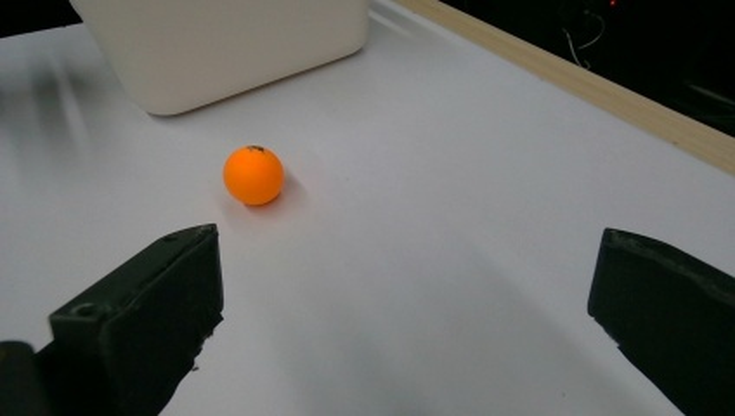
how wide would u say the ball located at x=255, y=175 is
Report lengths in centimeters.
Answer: 3.9cm or so.
